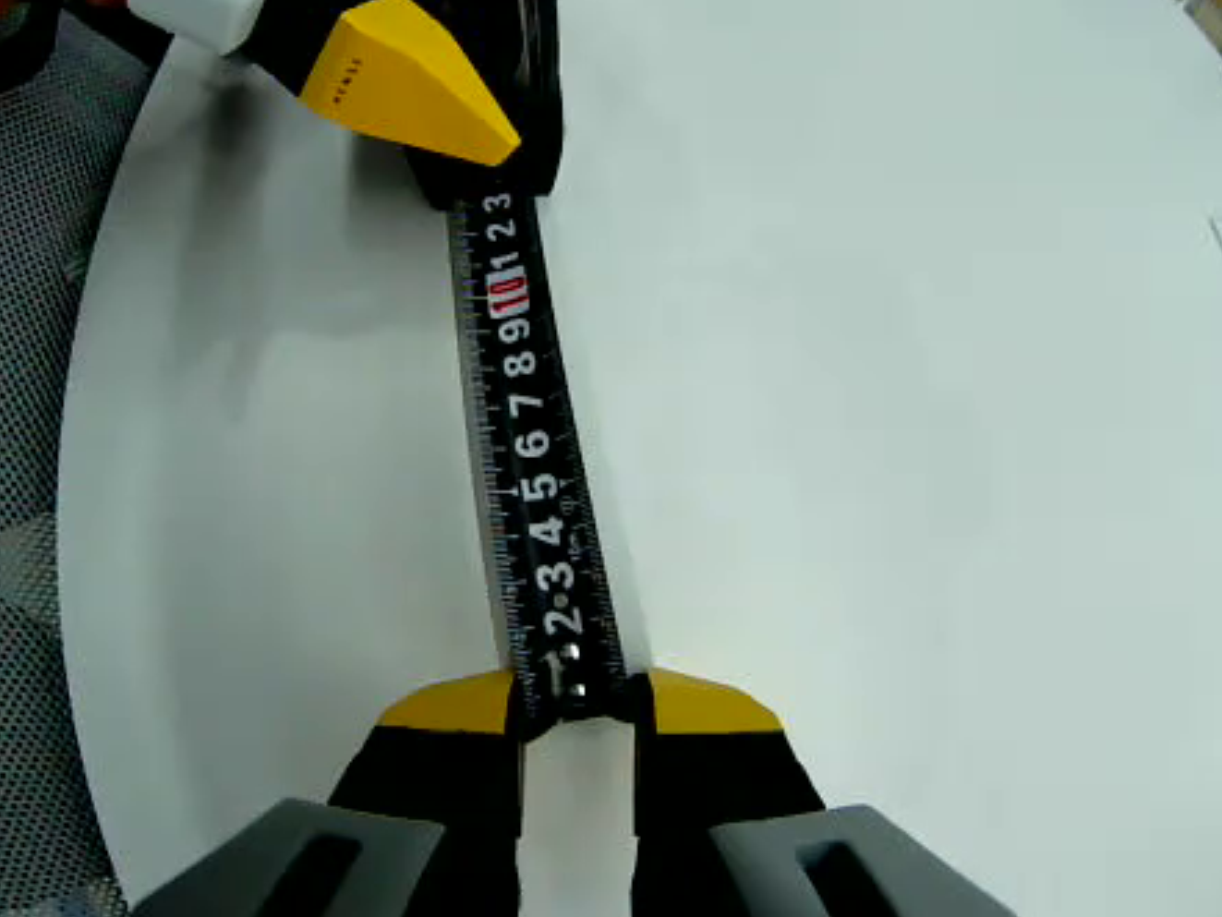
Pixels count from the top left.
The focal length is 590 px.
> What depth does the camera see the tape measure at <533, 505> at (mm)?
It's 119 mm away.
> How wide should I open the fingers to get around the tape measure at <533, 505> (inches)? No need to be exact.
Probably around 1 in.
